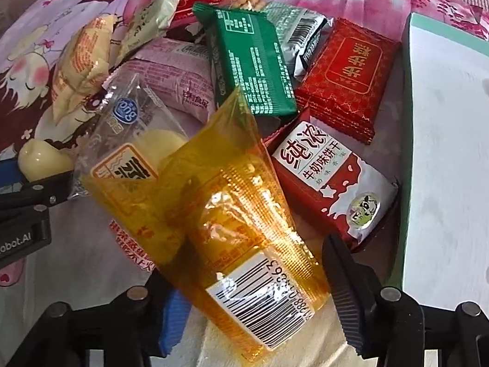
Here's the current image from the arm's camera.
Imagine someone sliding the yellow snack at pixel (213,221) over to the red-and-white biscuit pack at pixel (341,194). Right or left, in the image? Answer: right
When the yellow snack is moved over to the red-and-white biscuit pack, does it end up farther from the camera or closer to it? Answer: farther
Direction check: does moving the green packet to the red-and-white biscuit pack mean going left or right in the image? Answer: right
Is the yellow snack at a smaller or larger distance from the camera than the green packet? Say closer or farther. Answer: closer
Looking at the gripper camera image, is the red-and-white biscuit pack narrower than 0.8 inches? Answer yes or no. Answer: no
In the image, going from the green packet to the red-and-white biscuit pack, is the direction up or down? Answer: down
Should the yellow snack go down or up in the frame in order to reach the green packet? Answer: up
